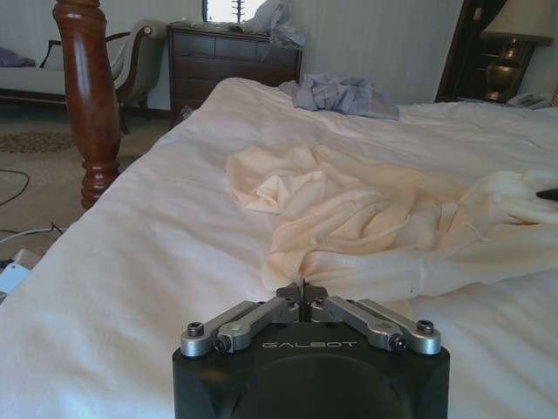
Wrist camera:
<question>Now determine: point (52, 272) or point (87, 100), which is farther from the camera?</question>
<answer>I'd go with point (87, 100).</answer>
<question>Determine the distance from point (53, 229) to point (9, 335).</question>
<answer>roughly 1509 millimetres</answer>
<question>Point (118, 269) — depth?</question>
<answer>Roughly 289 millimetres.</answer>
